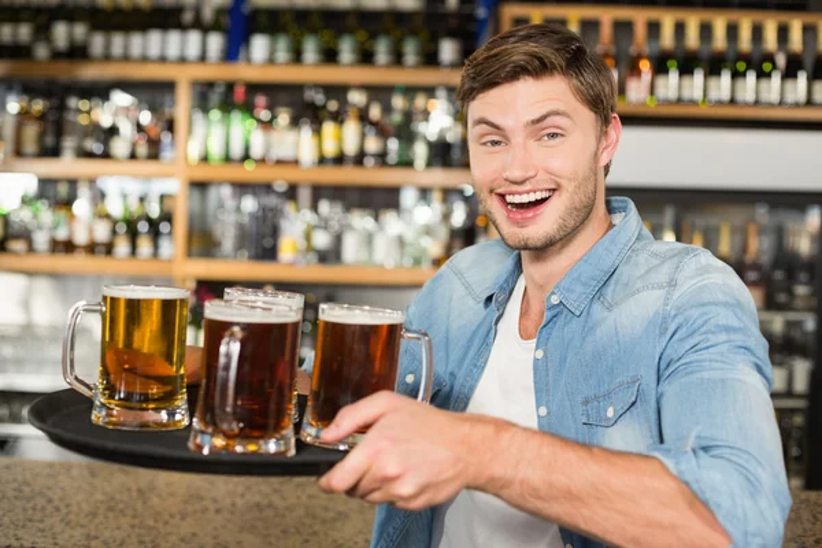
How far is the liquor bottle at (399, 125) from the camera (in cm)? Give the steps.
Opposite edges: (402, 87), (398, 165)
Actual span ~ 30.4 cm
Span in pixels = sqrt((402 - 398)**2 + (165 - 87)**2) = 78 px
Focal length ~ 890 px
Depth = focal length * actual span / span in pixels = 890 * 30.4 / 78 = 346.9 cm
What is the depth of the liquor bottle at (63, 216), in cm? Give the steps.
Opposite edges: (62, 180), (61, 252)
Actual span ~ 28.3 cm
Span in pixels = sqrt((62 - 61)**2 + (252 - 180)**2) = 72 px
Depth = focal length * actual span / span in pixels = 890 * 28.3 / 72 = 349.8 cm
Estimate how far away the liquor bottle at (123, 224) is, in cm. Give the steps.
Opposite edges: (123, 198), (123, 258)
Actual span ~ 23.5 cm
Span in pixels = 258 - 198 = 60 px
Depth = focal length * actual span / span in pixels = 890 * 23.5 / 60 = 348.6 cm
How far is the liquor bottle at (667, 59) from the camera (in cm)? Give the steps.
Opposite edges: (671, 24), (671, 102)
Actual span ~ 28.5 cm
Span in pixels = 102 - 24 = 78 px
Depth = focal length * actual span / span in pixels = 890 * 28.5 / 78 = 325.2 cm
